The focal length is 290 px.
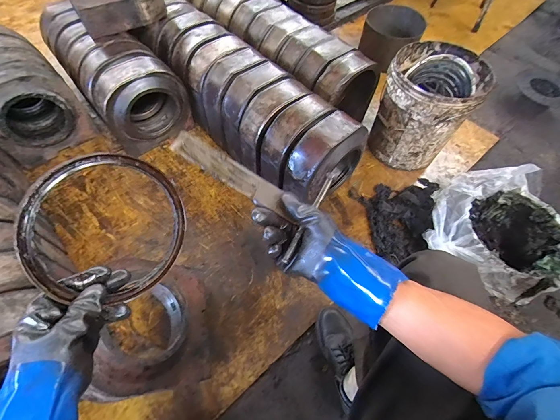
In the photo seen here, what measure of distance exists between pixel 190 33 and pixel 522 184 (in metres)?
1.22

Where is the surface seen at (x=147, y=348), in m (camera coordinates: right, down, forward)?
(-0.361, 0.378, 0.783)

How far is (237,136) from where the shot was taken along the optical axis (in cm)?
98.1

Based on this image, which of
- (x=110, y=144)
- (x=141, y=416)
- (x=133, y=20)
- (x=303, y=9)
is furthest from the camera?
(x=303, y=9)

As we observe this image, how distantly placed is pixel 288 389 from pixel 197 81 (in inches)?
38.99

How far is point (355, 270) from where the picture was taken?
35.4 cm

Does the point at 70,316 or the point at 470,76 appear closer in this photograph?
the point at 70,316

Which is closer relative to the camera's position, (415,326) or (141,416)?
(415,326)

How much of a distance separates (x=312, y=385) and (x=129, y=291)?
580mm

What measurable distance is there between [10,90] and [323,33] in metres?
1.05

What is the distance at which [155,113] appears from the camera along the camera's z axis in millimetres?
1128

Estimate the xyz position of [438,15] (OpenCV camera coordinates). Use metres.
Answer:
(1.043, -1.276, 1.881)

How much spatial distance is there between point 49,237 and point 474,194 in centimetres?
127.1

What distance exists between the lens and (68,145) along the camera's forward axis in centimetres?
113.7

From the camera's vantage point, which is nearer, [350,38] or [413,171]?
[413,171]

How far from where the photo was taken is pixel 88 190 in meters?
1.04

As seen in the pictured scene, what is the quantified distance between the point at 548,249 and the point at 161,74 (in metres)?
1.31

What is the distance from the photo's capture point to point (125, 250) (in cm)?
92.6

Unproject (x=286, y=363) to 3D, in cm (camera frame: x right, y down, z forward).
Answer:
(1.7, 41.6, 77.5)

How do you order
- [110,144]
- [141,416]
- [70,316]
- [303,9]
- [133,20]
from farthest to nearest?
[303,9], [110,144], [133,20], [141,416], [70,316]

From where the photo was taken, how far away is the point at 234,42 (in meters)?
1.04

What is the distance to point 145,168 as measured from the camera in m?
0.40

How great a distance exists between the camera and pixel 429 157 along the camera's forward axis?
1.08 metres
